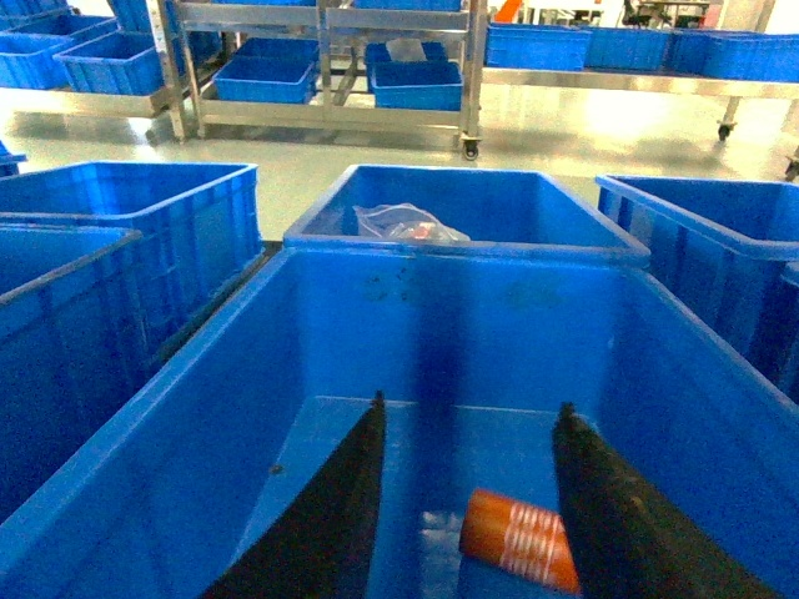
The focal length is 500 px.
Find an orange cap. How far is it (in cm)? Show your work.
Location: (523, 538)
Opposite edges: (514, 573), (539, 507)
Apparent size = sqrt((539 - 514)**2 + (573 - 507)**2) = 71 px
True size ~ 4.4 cm
Depth = focal length * true size / apparent size = 500 * 4.4 / 71 = 31.0 cm
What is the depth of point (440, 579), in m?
0.330
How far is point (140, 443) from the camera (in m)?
0.219
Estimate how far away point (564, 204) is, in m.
0.710
